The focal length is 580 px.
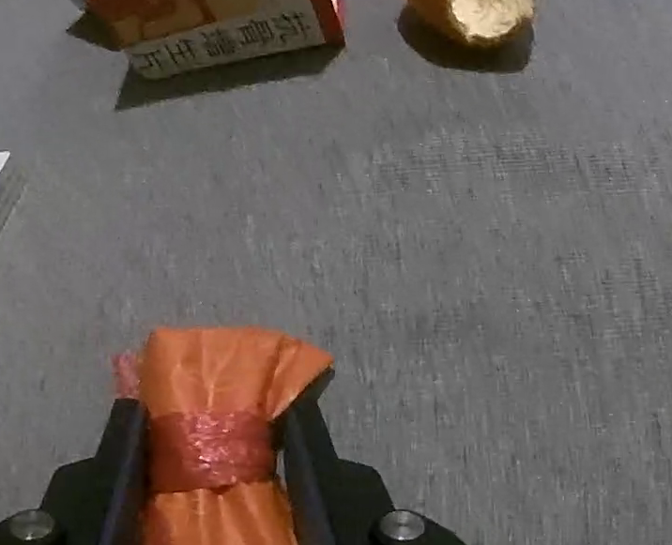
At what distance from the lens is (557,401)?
119 millimetres

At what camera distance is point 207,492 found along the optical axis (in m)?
0.102

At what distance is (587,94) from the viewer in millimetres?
157

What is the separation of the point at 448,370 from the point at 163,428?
6.3cm

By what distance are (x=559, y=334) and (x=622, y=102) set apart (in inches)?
3.03

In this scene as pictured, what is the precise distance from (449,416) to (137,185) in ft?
0.391

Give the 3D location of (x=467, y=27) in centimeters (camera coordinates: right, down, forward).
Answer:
(4.3, -7.2, 16.1)

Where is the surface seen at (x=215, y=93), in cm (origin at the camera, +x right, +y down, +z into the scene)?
(-4.0, -6.2, 19.0)

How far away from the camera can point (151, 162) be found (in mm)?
179

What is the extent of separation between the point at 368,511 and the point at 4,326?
0.134 meters

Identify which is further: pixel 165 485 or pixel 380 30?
pixel 380 30

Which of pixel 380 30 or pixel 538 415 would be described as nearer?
pixel 538 415

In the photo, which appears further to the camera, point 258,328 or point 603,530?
point 258,328

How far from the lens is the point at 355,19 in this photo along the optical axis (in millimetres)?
194

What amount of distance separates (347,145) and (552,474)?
104 mm

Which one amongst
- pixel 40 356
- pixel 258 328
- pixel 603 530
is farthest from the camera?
pixel 40 356

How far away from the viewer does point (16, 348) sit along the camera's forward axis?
0.507 ft

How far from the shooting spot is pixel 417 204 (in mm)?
151

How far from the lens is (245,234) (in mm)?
157

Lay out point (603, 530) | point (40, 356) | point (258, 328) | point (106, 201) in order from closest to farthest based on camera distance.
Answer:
point (603, 530), point (258, 328), point (40, 356), point (106, 201)

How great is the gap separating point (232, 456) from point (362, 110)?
11.0 centimetres

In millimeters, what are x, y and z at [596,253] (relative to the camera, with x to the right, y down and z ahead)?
(65, -4, 134)

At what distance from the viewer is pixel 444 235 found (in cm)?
14.5
